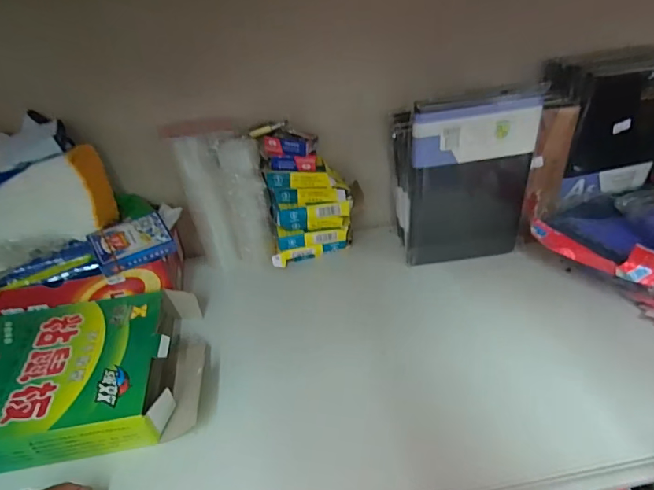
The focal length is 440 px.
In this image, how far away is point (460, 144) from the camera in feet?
1.798

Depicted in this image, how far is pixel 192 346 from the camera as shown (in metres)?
0.522

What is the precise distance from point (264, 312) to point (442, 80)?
0.414 meters

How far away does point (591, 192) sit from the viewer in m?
0.656

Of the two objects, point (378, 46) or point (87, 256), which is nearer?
point (87, 256)

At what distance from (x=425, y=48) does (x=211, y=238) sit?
392 millimetres

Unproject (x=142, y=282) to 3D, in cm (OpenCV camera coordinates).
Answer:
(-23.2, 4.9, 53.9)

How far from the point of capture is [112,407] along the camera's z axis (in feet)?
1.314

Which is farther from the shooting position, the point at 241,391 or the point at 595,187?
the point at 595,187

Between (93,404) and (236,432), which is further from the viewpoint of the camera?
(236,432)

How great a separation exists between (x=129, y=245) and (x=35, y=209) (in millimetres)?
112

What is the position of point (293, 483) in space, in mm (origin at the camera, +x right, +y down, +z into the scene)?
(-36, 253, 438)

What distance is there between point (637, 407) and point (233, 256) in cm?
51.7

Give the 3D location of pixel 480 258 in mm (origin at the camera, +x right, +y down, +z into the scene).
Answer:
(213, 22, 633)

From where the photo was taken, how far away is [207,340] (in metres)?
0.533

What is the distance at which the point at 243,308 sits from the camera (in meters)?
0.583

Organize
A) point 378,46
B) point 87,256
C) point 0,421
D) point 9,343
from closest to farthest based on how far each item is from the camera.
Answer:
point 0,421, point 9,343, point 87,256, point 378,46

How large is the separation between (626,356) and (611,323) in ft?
0.156

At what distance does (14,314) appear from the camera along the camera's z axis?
517 mm

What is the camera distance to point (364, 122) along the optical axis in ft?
2.158

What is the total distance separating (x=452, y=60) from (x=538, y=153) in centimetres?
18.2

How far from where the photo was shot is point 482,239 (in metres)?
0.628

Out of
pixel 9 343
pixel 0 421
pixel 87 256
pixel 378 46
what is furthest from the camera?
pixel 378 46
